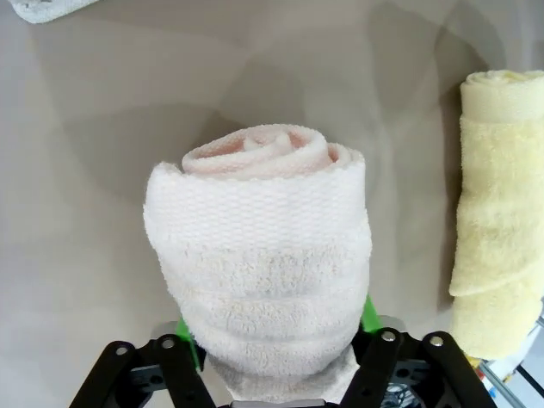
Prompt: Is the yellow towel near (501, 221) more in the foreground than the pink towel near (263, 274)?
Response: No.

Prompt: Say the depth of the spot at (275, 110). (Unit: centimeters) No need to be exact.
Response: I'd say 13 centimeters.

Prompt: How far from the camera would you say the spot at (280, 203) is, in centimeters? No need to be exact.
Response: I'd say 8 centimeters.

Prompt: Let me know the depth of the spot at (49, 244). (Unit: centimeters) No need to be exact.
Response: It's about 12 centimeters away.

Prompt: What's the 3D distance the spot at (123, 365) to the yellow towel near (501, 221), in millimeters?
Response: I'd say 195 millimeters.

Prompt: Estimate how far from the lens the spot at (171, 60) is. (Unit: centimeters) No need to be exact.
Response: Around 11 centimeters.

